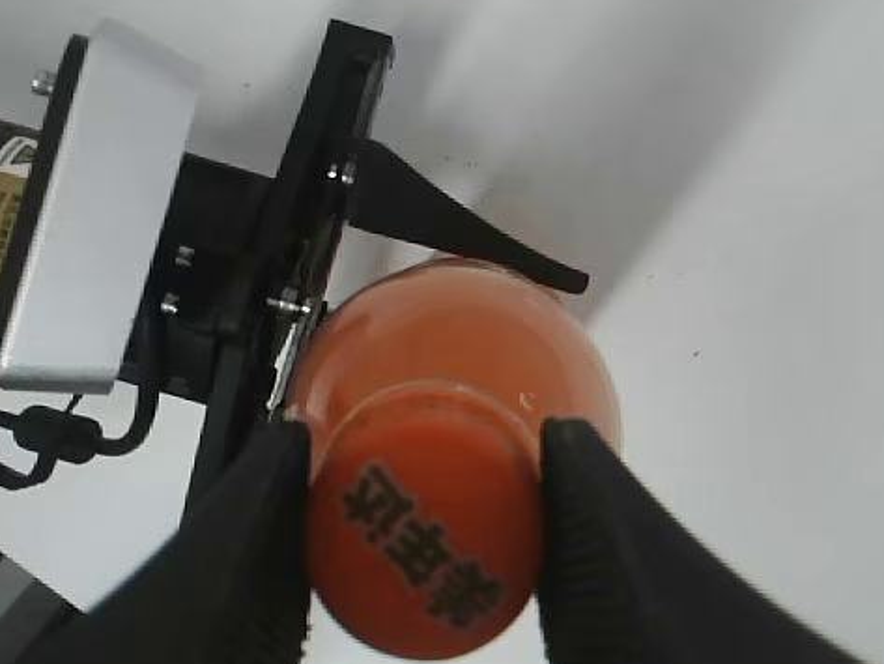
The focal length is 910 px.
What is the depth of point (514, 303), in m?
0.15
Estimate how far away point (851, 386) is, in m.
0.32
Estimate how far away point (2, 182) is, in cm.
23.9
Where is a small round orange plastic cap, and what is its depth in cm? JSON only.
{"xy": [427, 490], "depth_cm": 10.4}
